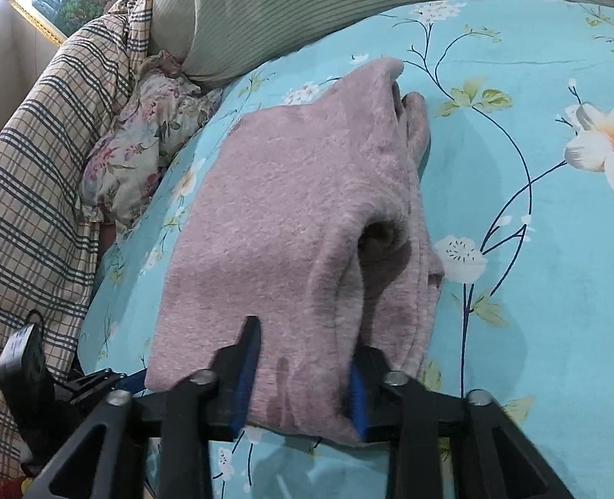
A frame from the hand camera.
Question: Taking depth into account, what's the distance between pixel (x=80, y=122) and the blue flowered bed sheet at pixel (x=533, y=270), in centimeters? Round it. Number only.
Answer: 76

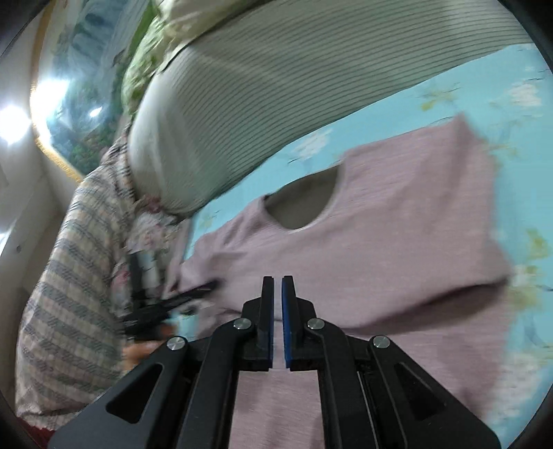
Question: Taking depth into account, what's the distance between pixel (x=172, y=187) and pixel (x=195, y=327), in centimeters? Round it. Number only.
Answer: 43

